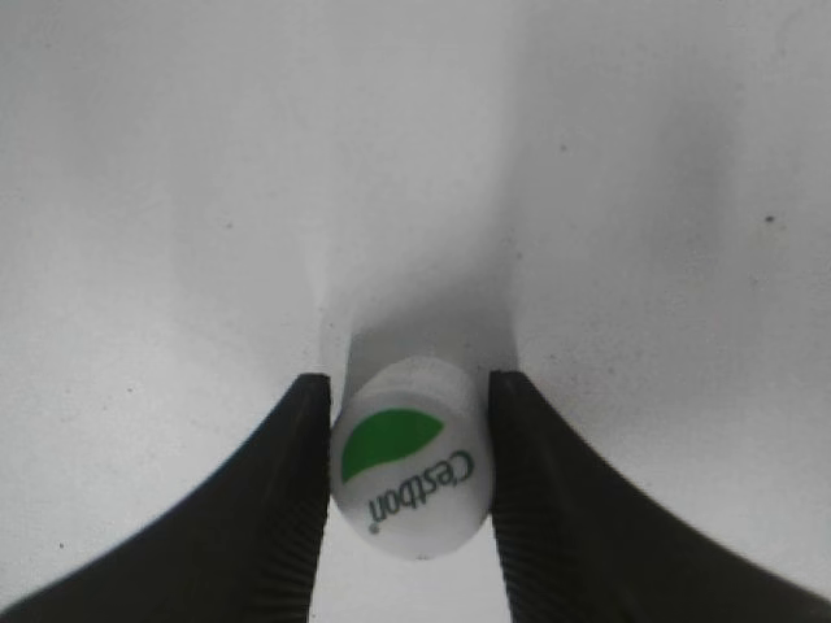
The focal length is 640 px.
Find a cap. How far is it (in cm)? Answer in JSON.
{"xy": [410, 475], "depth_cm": 11.4}
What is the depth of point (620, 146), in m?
0.115
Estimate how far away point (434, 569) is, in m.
0.145
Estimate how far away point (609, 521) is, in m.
0.072
